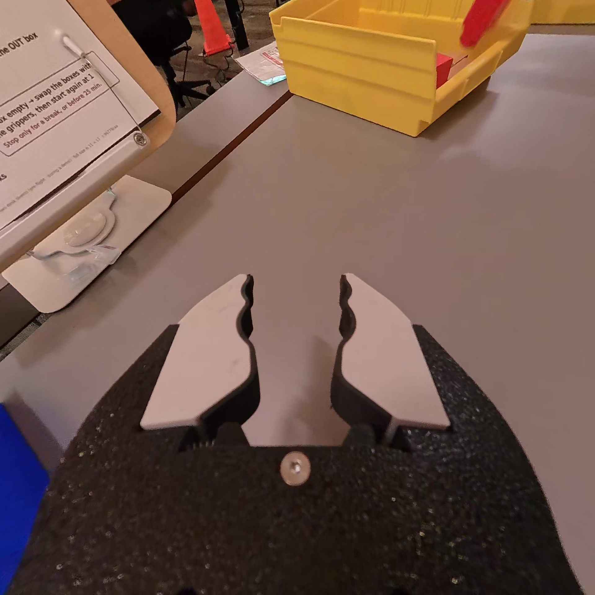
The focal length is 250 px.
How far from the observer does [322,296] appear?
10.15 inches

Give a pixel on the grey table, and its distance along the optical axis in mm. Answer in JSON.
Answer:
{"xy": [354, 199], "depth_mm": 313}

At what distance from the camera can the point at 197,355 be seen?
0.08 metres

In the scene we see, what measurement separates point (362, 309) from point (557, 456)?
196 mm

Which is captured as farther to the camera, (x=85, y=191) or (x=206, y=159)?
(x=206, y=159)

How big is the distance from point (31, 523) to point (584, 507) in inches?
14.16

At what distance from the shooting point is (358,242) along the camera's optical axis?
0.28 m

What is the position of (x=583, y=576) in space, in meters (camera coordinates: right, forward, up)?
(0.165, 0.144, -0.161)

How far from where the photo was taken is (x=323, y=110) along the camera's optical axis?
41.7 centimetres

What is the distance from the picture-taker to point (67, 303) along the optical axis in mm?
306

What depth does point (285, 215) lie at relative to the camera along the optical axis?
0.32 metres

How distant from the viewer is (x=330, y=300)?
0.831 ft

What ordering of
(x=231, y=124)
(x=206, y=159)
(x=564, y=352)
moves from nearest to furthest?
1. (x=564, y=352)
2. (x=206, y=159)
3. (x=231, y=124)

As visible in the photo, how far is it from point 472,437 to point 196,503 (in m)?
0.06

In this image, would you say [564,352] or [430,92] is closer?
[564,352]

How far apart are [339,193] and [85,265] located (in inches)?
13.70

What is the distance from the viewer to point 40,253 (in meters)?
0.35

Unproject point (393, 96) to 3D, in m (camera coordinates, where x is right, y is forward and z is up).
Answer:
(0.124, 0.324, 0.260)
